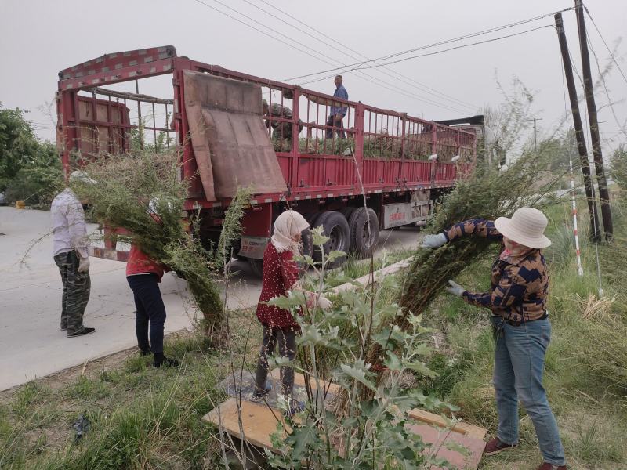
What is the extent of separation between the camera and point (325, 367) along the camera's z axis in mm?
2553

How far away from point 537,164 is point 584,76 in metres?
5.30

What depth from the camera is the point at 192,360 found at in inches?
142

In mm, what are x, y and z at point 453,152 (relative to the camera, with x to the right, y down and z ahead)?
(3610, -2134, 11734)

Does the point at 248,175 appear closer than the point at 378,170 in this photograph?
Yes

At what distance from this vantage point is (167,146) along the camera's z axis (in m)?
4.27

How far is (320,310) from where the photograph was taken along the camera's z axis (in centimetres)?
315

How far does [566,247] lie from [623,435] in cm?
461

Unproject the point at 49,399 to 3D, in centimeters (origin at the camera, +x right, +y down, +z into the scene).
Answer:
(-174, 109, 300)

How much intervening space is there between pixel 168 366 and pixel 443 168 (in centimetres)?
979

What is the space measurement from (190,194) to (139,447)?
3.14 m

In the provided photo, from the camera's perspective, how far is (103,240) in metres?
3.60

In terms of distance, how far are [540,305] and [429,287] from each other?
68 cm

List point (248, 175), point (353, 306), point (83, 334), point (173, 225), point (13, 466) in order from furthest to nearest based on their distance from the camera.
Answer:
1. point (248, 175)
2. point (83, 334)
3. point (173, 225)
4. point (13, 466)
5. point (353, 306)

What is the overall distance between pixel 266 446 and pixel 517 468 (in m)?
1.36

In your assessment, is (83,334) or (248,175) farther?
(248,175)

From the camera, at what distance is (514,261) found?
2.36 meters

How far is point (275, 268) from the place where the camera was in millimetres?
2750

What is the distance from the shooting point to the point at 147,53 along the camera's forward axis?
5.07 metres

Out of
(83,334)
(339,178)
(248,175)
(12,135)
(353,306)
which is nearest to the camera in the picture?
(353,306)

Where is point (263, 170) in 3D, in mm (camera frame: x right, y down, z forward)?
(-609, -791, 5566)

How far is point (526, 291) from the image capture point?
2.30 meters

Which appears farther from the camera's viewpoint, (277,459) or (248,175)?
(248,175)
